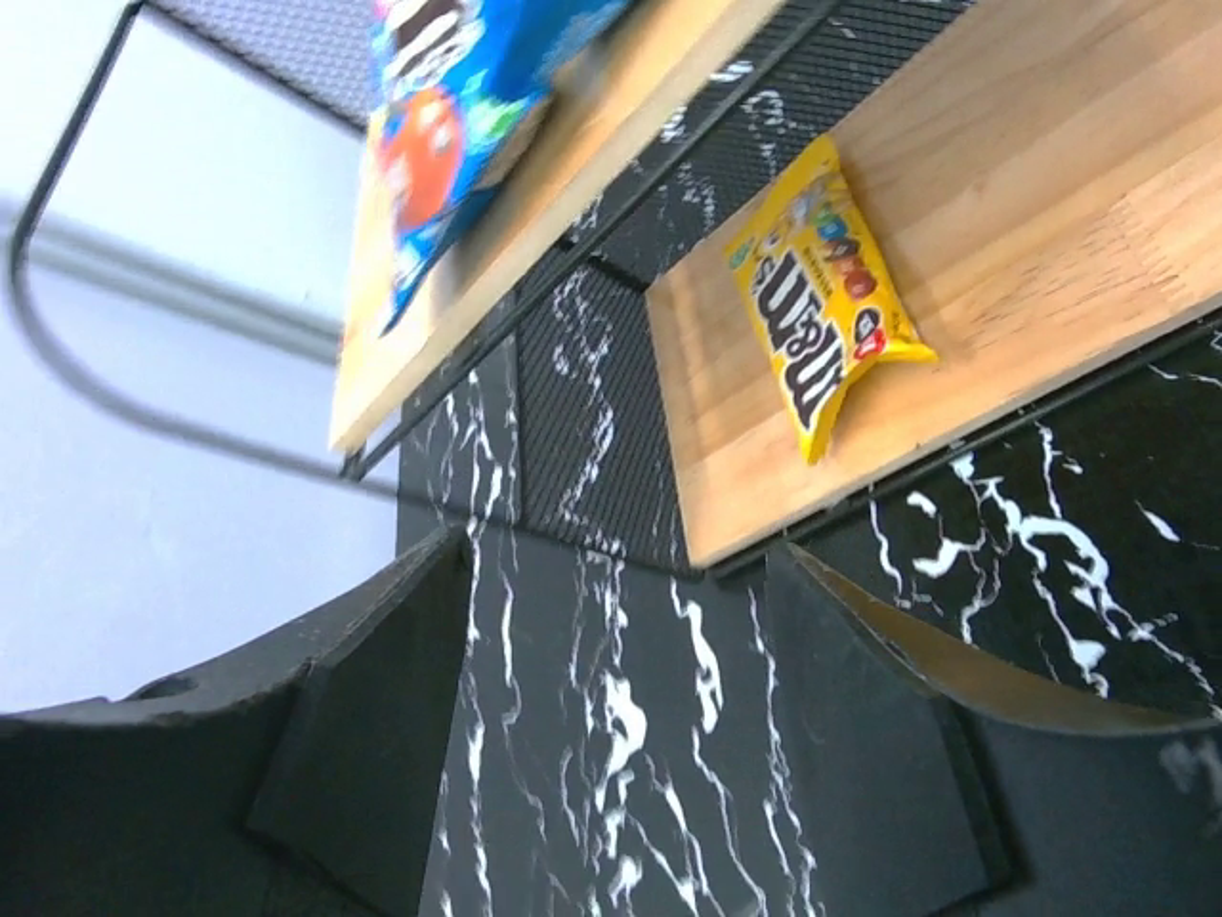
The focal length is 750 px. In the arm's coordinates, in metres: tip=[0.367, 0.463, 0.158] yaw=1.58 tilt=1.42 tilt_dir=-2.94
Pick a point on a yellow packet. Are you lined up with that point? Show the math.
Yellow packet: pixel (812, 277)
Where the gripper would land if lowered vertically: (967, 656)
Error right in the image ≈ -0.007 m
Error up in the image ≈ 0.130 m
Image right, in the arm's axes = (cos(yaw), sin(yaw)) = (cos(1.58), sin(1.58)) = (-0.009, 1.000)
Image up, in the arm's axes = (-sin(yaw), cos(yaw)) = (-1.000, -0.009)
Move = error right × image right + error up × image up = -0.007 × (-0.009, 1.000) + 0.130 × (-1.000, -0.009) = (-0.130, -0.008) m
Goal = tip + move = (0.367, 0.463) + (-0.130, -0.008) = (0.237, 0.455) m
Distance to move = √((-0.130)² + (-0.008)²) = 0.130 m
Lined up (within 0.02 m)? 0.130 ≥ 0.02, so no
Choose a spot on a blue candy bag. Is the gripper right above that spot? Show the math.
Blue candy bag: pixel (464, 67)
Where the gripper would land if lowered vertically: (967, 656)
Error right in the image ≈ 0.010 m, after correcting for the viewing angle (in raw pixels, the point is left of the landing spot)
Error up in the image ≈ 0.097 m
Image right, in the arm's axes = (cos(yaw), sin(yaw)) = (cos(1.58), sin(1.58)) = (-0.009, 1.000)
Image up, in the arm's axes = (-sin(yaw), cos(yaw)) = (-1.000, -0.009)
Move = error right × image right + error up × image up = 0.010 × (-0.009, 1.000) + 0.097 × (-1.000, -0.009) = (-0.097, 0.009) m
Goal = tip + move = (0.367, 0.463) + (-0.097, 0.009) = (0.270, 0.472) m
Distance to move = √((-0.097)² + 0.009²) = 0.097 m
Lined up (within 0.02 m)? 0.097 ≥ 0.02, so no
